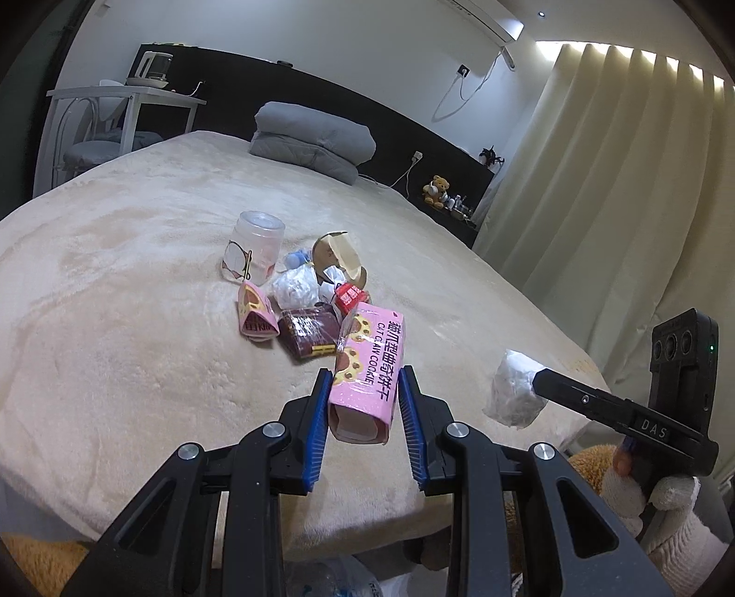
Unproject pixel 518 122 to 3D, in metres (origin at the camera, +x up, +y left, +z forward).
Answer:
(1.675, -1.417, 2.055)

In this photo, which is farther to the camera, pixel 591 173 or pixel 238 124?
pixel 238 124

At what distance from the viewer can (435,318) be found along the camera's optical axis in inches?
18.14

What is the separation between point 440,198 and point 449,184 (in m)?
0.158

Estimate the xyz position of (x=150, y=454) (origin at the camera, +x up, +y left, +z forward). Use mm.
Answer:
(-103, 145, 129)

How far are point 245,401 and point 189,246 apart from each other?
230 mm

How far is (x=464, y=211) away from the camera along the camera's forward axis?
230.8 cm

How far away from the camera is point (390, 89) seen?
1680 mm

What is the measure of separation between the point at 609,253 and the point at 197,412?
162.4cm

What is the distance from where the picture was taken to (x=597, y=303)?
105.3cm

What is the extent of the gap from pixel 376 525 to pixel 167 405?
0.192 m

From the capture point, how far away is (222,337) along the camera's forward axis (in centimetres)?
22.6

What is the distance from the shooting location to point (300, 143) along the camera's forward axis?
4.324ft

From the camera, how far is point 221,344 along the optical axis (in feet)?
0.721

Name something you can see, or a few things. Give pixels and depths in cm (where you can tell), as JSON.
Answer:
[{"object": "pink cookie box", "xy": [369, 368], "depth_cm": 10.9}, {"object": "dark red wrapper", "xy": [308, 331], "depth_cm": 26.5}, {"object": "brown paper bag", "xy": [341, 259], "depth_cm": 39.3}, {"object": "tissue bag", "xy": [515, 392], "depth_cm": 17.1}, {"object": "beige bed", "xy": [111, 299]}, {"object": "small pink carton", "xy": [255, 310], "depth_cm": 23.7}]

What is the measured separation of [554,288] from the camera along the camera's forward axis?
1380 mm

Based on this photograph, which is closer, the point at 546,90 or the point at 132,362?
the point at 132,362

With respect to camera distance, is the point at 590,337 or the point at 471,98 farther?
the point at 471,98
